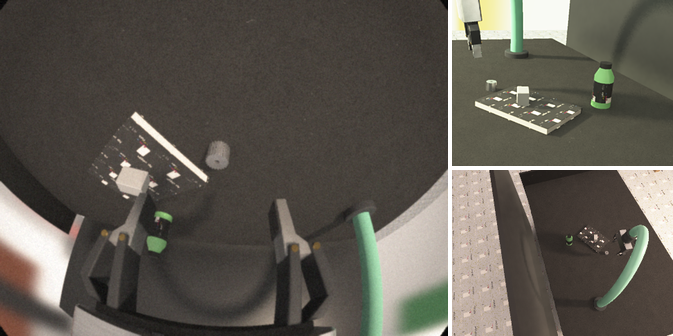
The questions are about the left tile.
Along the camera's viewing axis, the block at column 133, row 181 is 23.1 centimetres out.
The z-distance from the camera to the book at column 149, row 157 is 22.2 centimetres.
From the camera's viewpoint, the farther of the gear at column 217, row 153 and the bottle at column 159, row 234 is the bottle.
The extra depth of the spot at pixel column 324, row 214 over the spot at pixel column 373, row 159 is 14.7 centimetres.
